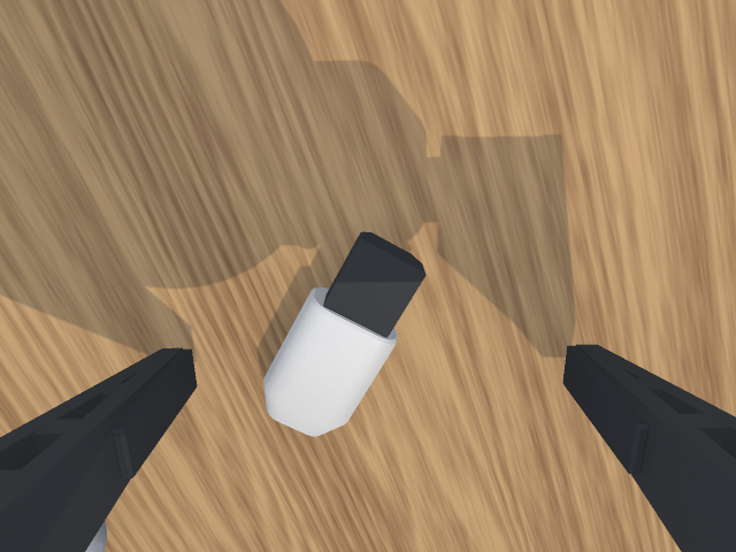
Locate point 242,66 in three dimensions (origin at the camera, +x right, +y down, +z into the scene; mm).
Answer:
(-23, -39, 87)

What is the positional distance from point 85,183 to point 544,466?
0.397 feet

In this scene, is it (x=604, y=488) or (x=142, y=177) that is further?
(x=604, y=488)

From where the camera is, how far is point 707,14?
0.273ft

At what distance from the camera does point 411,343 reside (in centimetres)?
10.4

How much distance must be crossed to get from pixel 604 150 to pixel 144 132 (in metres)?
0.09

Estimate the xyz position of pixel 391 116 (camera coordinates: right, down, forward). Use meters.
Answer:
(0.005, -0.031, 0.090)

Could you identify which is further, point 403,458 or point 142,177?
point 403,458

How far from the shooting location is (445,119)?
9.0 cm

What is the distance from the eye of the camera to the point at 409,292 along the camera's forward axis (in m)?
0.09

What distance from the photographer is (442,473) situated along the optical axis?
0.12 meters

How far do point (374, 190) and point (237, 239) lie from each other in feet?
0.10

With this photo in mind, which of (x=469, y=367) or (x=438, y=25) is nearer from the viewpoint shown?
(x=438, y=25)

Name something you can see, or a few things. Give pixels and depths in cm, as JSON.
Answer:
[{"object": "plug", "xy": [342, 338], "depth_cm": 9.0}]

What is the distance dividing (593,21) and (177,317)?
0.10m

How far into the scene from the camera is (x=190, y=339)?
4.12 inches

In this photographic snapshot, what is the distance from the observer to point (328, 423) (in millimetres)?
96

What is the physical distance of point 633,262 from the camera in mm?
98
